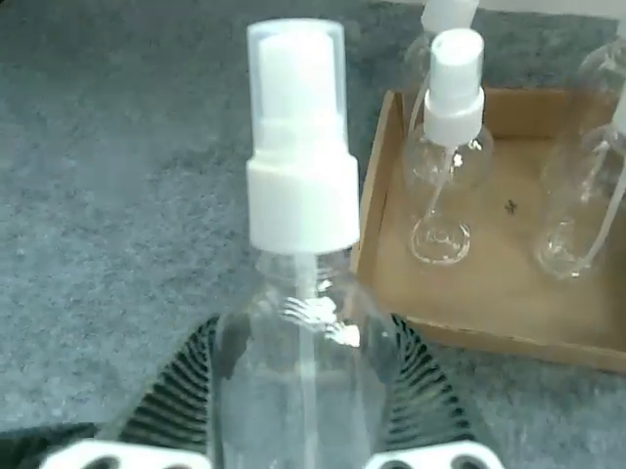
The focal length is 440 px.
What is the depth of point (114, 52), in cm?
43.6
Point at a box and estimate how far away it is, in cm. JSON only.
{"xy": [492, 302], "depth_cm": 24.4}
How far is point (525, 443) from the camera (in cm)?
20.9
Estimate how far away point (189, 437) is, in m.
0.080
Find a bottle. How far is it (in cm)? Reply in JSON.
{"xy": [446, 155], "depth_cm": 18.6}
